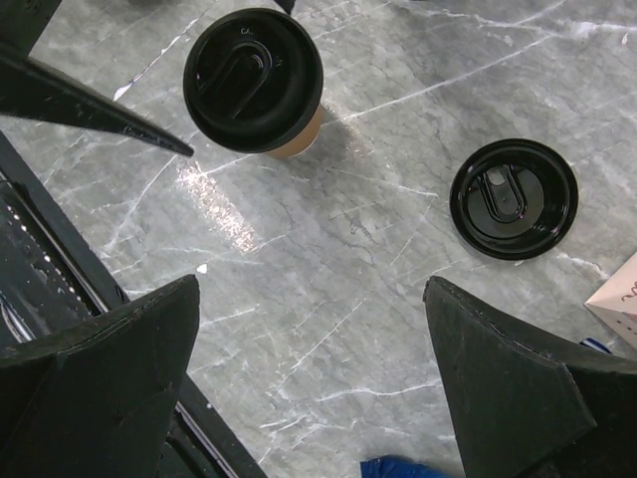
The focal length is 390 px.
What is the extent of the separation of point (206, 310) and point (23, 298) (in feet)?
0.601

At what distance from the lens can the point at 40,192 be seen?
1.216 feet

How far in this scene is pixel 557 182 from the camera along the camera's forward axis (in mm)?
287

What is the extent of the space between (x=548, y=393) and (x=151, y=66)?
39.0 centimetres

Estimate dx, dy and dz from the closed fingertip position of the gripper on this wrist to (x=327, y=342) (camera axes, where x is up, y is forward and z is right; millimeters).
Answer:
(-70, 180, 7)

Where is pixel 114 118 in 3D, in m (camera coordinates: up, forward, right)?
(0.048, 0.157, -0.085)

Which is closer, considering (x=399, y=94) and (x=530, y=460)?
(x=530, y=460)

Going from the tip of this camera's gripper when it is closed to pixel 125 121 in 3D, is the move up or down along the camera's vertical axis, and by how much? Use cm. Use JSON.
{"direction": "up", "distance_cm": 6.6}

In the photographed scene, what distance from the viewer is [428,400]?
12.52 inches

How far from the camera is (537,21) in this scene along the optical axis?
305 millimetres

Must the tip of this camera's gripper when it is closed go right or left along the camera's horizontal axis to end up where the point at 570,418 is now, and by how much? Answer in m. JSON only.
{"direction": "right", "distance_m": 0.044}

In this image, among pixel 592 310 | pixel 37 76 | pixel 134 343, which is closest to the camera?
pixel 134 343

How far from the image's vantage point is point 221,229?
1.122 ft

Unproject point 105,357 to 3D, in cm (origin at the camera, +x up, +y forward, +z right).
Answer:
(-2.7, 8.6, -4.9)

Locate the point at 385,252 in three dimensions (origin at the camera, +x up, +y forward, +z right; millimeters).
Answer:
(-13, 322, 49)

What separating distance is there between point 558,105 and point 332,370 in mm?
280

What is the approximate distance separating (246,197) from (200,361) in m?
0.151

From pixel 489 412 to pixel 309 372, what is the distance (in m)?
0.256

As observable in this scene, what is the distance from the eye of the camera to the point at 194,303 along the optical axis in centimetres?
14.2

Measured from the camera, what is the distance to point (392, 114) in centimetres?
32.1

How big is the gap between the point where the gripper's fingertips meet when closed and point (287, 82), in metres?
0.132

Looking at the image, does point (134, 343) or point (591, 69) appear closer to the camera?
point (134, 343)

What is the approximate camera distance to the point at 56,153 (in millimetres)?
365

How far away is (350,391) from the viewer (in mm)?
327

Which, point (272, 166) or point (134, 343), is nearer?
point (134, 343)

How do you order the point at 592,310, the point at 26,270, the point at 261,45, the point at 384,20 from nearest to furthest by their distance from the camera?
the point at 261,45
the point at 592,310
the point at 384,20
the point at 26,270

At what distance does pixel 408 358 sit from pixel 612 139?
23.3 cm
